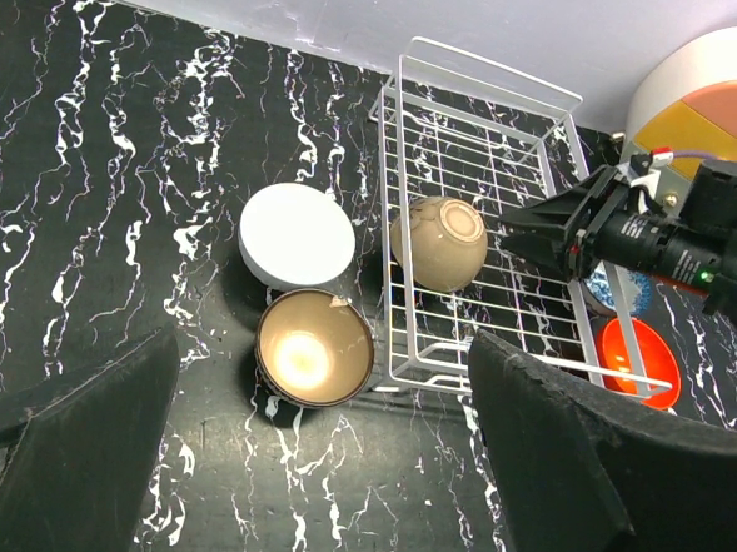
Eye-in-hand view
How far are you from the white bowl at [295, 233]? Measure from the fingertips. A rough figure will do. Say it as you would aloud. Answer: thirty-four centimetres
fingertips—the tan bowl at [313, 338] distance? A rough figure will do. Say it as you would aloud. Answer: thirty-five centimetres
